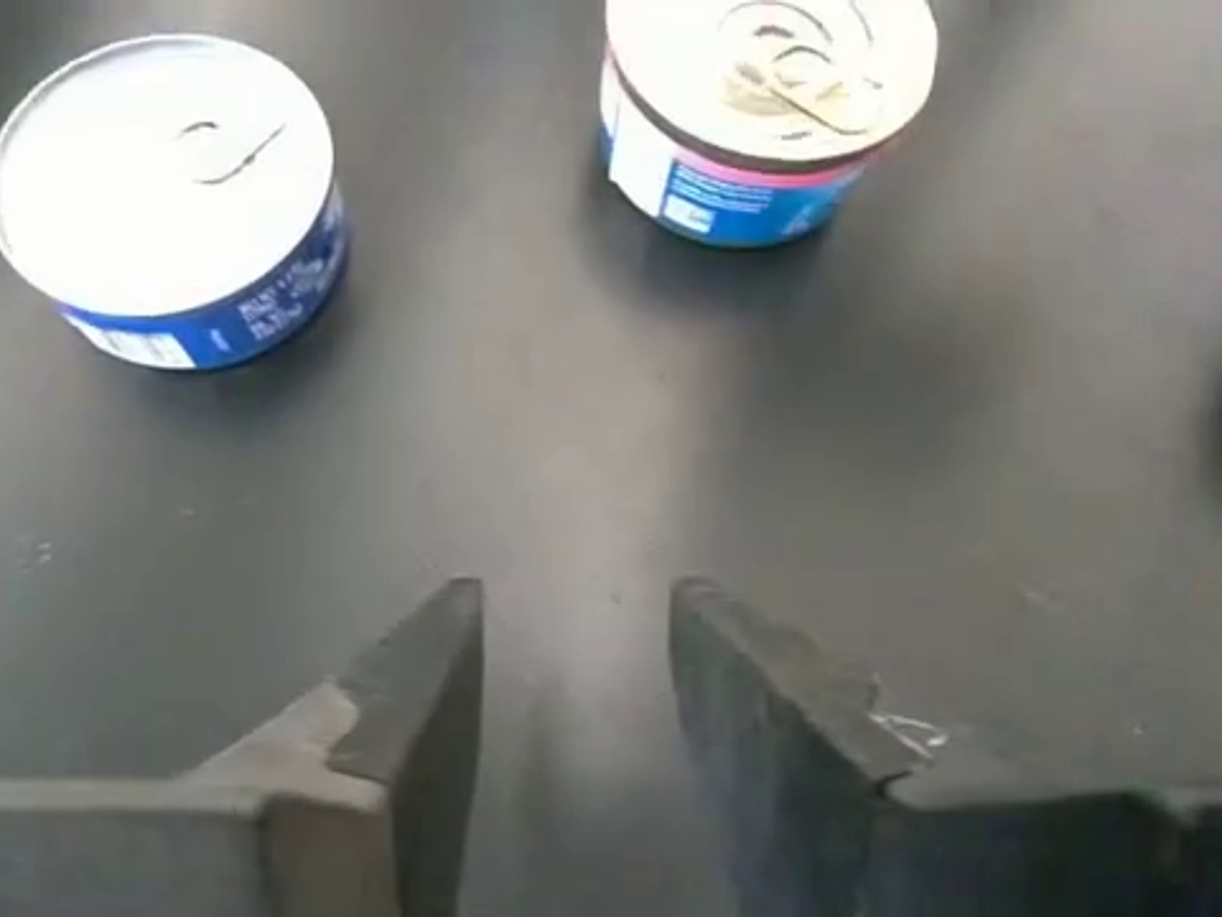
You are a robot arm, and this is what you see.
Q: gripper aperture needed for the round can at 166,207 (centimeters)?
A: Approx. 9.2 centimeters.
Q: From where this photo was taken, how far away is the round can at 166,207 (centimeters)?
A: Approx. 20.7 centimeters.
